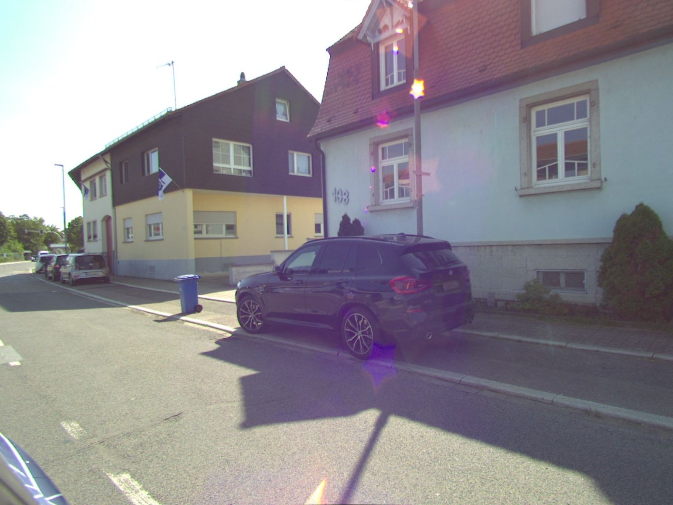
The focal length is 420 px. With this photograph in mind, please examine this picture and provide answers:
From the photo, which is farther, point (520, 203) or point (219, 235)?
point (219, 235)

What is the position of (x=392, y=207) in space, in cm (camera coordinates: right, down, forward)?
(145, -113, 1073)

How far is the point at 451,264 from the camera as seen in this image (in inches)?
223

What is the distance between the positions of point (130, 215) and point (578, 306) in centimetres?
2336

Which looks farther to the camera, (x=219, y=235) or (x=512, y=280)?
(x=219, y=235)

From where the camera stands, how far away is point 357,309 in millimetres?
5650

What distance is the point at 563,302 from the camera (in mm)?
7920

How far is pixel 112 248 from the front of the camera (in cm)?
2770

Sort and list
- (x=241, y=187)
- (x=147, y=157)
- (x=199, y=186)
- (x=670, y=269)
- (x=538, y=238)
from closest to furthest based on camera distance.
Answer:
(x=670, y=269)
(x=538, y=238)
(x=199, y=186)
(x=241, y=187)
(x=147, y=157)

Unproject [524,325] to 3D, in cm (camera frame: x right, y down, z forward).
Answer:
(322, 121, 705)

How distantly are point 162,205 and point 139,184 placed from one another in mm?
3144

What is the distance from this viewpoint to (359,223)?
11.3 m

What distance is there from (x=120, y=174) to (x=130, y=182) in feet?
5.49

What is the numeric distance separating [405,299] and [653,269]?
4296 mm

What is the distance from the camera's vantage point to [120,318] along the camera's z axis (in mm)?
10589

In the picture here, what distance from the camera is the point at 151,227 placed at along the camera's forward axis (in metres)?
22.6

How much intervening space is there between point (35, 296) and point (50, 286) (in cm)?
615

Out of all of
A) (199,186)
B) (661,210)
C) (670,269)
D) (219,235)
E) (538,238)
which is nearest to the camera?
(670,269)

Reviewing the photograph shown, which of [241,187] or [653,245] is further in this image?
[241,187]

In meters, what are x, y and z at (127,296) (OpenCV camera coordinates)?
(-7.47, 1.54, 15.33)

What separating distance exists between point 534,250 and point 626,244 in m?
1.86

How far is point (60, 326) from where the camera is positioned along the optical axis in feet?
31.3

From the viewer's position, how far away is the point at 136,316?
1098 centimetres
